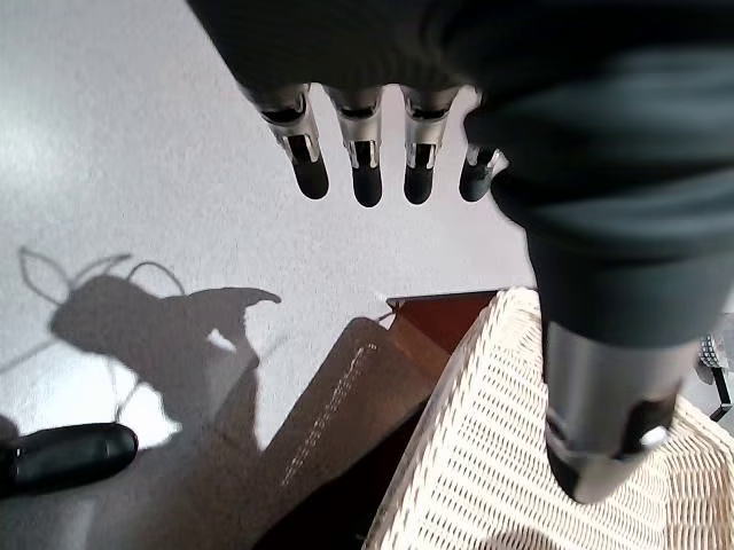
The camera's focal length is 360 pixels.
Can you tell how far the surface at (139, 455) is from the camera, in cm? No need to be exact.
Its depth is about 46 cm.
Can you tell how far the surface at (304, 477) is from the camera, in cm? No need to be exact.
It's 54 cm away.
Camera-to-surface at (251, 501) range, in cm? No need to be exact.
It's about 51 cm away.
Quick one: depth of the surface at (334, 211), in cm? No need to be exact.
Roughly 65 cm from the viewpoint.
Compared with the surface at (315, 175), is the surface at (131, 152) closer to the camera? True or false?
false
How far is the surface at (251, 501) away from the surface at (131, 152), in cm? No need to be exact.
Straight line: 52 cm.
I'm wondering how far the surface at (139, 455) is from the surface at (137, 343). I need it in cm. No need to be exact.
About 14 cm apart.
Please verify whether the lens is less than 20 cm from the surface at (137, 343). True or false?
false
